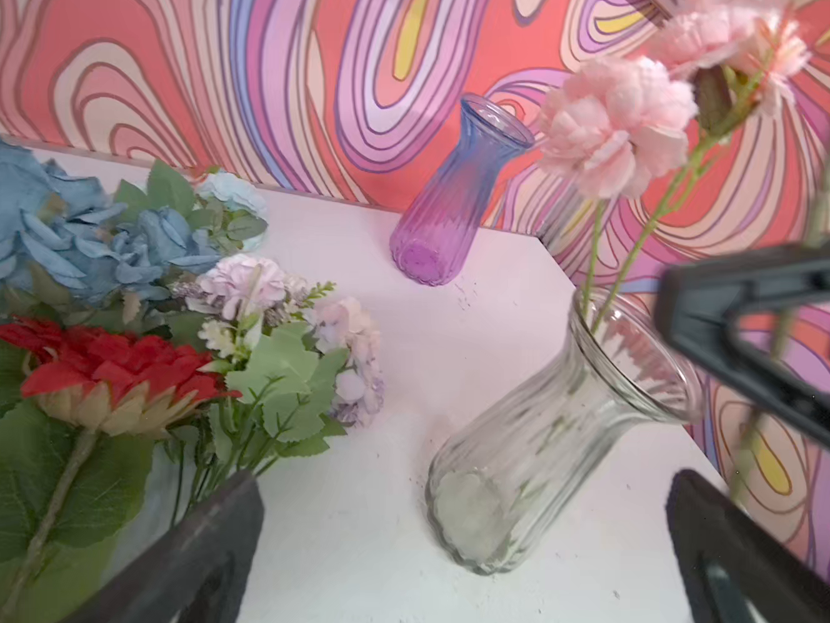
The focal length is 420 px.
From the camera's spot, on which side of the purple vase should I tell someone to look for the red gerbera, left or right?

left

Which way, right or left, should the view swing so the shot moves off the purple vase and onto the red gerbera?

left

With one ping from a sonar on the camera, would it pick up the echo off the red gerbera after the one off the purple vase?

no

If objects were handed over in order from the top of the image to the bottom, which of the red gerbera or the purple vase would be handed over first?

the purple vase

